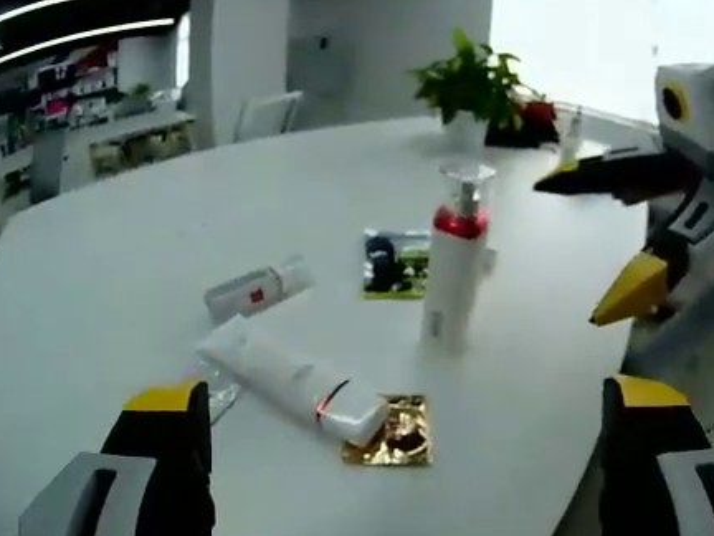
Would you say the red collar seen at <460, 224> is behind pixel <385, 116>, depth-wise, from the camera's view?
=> no
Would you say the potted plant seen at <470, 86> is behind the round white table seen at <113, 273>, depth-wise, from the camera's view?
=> yes
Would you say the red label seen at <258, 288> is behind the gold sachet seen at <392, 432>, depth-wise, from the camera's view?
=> yes
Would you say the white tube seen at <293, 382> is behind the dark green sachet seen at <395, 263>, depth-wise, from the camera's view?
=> no
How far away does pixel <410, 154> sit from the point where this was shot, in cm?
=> 94.3
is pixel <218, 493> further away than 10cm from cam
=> yes
